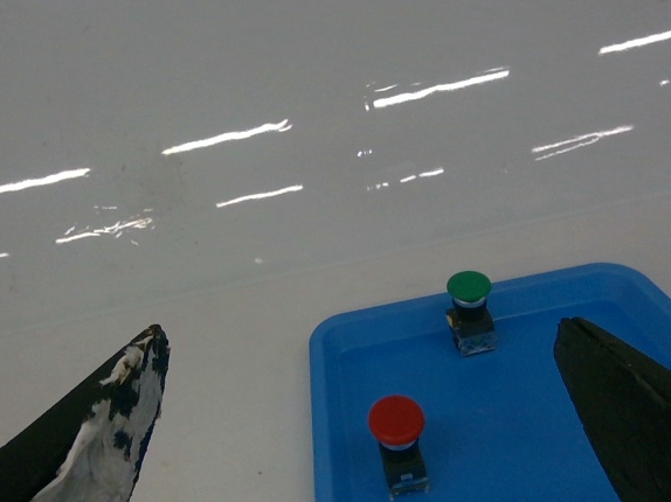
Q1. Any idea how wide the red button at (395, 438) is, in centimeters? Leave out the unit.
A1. 3.7

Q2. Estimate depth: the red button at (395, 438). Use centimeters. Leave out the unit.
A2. 30.6

